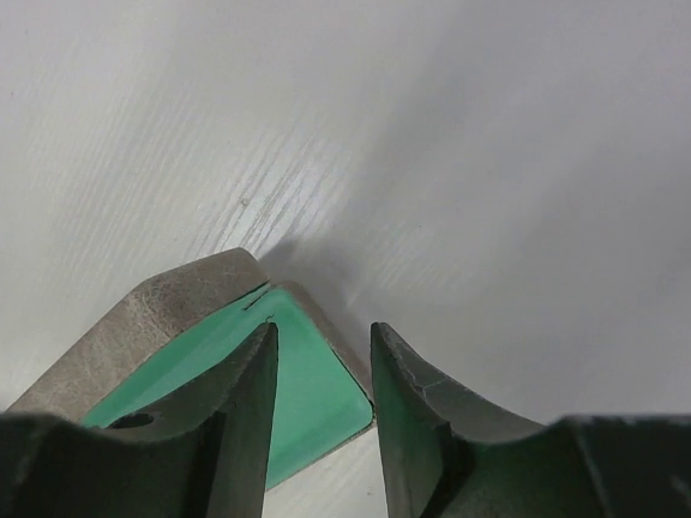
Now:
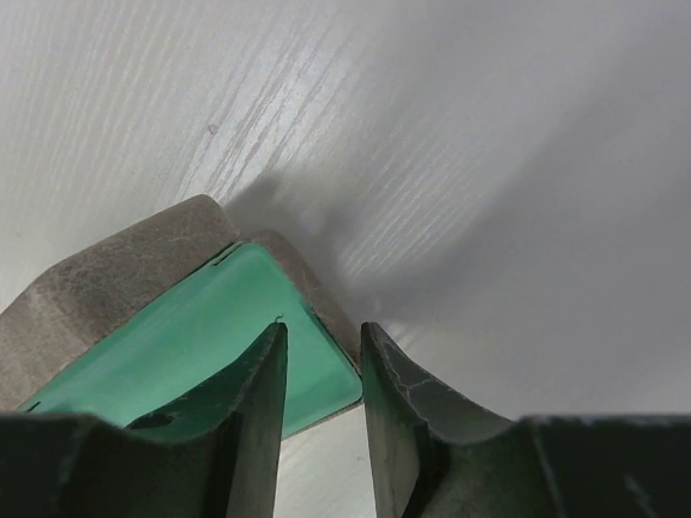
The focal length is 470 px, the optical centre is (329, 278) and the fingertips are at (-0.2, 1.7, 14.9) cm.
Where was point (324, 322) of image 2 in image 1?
[337, 354]
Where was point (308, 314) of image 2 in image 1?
[324, 347]
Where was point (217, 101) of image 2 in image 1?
[250, 180]
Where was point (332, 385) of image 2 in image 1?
[345, 415]
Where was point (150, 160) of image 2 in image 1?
[191, 228]
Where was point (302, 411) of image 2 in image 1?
[318, 443]
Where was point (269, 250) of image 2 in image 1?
[291, 293]
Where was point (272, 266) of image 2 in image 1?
[294, 308]
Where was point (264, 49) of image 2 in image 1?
[289, 141]
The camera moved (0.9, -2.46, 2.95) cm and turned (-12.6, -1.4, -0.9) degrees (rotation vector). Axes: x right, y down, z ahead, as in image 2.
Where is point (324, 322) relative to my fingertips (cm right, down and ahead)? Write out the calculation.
Same point in image 1: (337, 354)
Lens distortion: small
With the camera's turn undone = (337, 354) rotated by (12.6, 1.4, 0.9) degrees = (348, 250)
Parallax in y = 250 - 322 = -72 px
Pixels from centre = 250 - 278 = -28 px
Depth = (focal length * move down - pixels from centre * move ahead) / parallax = (470 * (-2.46) - (-28) * 2.95) / (-72) = (-1156.2 - (-82.6)) / (-72) = -1073.6 / (-72) = 14.9 cm
Right of the camera = (x - centre x) * depth / focal length = (324 - 329) * 14.9 / 470 = -0.2 cm
Down from the camera = (y - centre y) * depth / focal length = (322 - 278) * 14.9 / 470 = 1.4 cm
From the fingertips = (right, down, depth) - fingertips = (-0.2, 1.4, 14.9) - (-0.2, 1.7, 14.9) = (0.0, -0.3, 0.0) cm
Between the fingers? yes
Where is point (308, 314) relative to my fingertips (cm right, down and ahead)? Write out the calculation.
Same point in image 1: (324, 347)
Lens distortion: small
With the camera's turn undone = (324, 347) rotated by (12.6, 1.4, 0.9) degrees = (335, 243)
Parallax in y = 243 - 314 = -71 px
Pixels from centre = 243 - 278 = -35 px
Depth = (focal length * move down - pixels from centre * move ahead) / parallax = (470 * (-2.46) - (-35) * 2.95) / (-71) = (-1156.2 - (-103.25)) / (-71) = -1052.95 / (-71) = 14.8 cm
Right of the camera = (x - centre x) * depth / focal length = (308 - 329) * 14.8 / 470 = -0.7 cm
Down from the camera = (y - centre y) * depth / focal length = (314 - 278) * 14.8 / 470 = 1.1 cm
From the fingertips = (right, down, depth) - fingertips = (-0.7, 1.1, 14.8) - (-0.2, 1.7, 14.9) = (-0.5, -0.6, -0.1) cm
Between the fingers? yes
